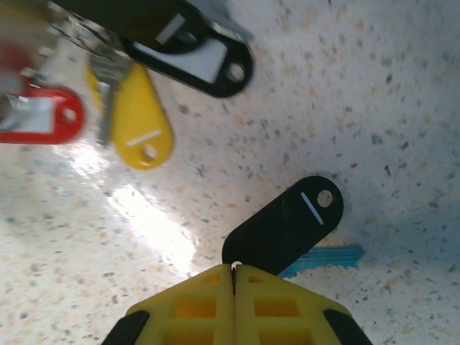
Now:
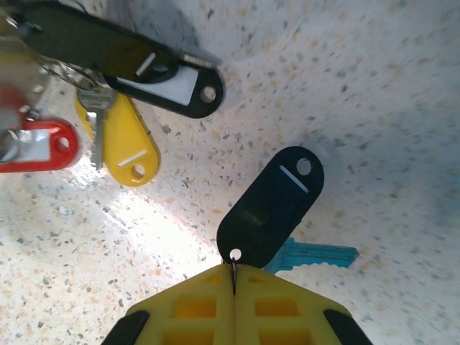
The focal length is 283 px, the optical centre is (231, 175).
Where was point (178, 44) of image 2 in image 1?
[207, 12]
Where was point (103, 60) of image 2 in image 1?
[122, 18]
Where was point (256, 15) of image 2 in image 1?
out of view
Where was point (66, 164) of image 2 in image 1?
[69, 139]
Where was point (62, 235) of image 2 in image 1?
[58, 218]
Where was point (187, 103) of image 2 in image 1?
[210, 81]
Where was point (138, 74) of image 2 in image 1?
[160, 41]
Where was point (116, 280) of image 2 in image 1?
[112, 274]
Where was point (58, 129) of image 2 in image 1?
[64, 98]
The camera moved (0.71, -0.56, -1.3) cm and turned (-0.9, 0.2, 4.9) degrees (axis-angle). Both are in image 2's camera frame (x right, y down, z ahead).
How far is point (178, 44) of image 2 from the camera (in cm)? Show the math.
Match in image 1: (207, 12)
Lens distortion: small
With the camera's turn undone = (207, 12) rotated by (0.9, -0.2, -4.9) degrees = (192, 9)
Disparity in y = 9 - 44 = -35 px
Pixels from centre = 9 - 175 = -166 px
Depth = (focal length * move down - pixels from centre * move ahead) / disparity = (283 * (-0.56) - (-166) * (-1.3)) / (-35) = (-158.48 - 215.8) / (-35) = -374.28 / (-35) = 10.7 cm
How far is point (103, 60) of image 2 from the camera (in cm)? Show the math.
Match in image 1: (122, 18)
Lens distortion: small
With the camera's turn undone = (122, 18) rotated by (0.9, -0.2, -4.9) degrees = (107, 22)
Disparity in y = 22 - 60 = -38 px
Pixels from centre = 22 - 175 = -153 px
Depth = (focal length * move down - pixels from centre * move ahead) / disparity = (283 * (-0.56) - (-153) * (-1.3)) / (-38) = (-158.48 - 198.9) / (-38) = -357.38 / (-38) = 9.4 cm
